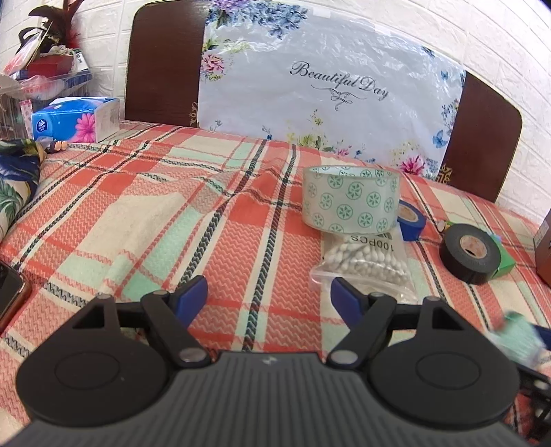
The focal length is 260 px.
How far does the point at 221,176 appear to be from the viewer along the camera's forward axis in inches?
10.23

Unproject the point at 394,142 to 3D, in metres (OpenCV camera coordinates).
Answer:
(0.230, -0.145, 0.412)

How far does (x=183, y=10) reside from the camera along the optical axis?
12.61 inches

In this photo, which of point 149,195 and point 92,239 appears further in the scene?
point 149,195

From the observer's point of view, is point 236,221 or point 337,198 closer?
point 337,198

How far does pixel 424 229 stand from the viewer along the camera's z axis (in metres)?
0.261

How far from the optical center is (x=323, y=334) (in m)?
0.140

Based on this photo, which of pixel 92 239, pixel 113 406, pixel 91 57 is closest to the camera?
pixel 113 406

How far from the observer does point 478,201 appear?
38.1cm

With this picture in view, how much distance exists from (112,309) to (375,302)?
0.097 m

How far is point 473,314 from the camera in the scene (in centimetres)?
16.0

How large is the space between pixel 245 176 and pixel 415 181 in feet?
0.976

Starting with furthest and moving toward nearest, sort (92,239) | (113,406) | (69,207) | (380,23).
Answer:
(380,23) > (69,207) > (92,239) > (113,406)

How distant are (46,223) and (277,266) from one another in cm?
20.3

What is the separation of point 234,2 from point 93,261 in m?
0.435

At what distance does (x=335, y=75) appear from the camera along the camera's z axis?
365 mm

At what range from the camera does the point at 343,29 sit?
0.320 metres

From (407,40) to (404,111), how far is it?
13.6cm

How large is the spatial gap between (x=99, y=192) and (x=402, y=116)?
0.468 m

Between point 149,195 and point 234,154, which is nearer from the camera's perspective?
point 149,195

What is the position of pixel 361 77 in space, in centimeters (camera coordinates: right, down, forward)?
(15.6, -24.1, 36.1)

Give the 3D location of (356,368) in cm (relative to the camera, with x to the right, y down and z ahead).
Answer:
(2.3, 3.8, 5.6)

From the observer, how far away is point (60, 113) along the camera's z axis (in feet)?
0.857
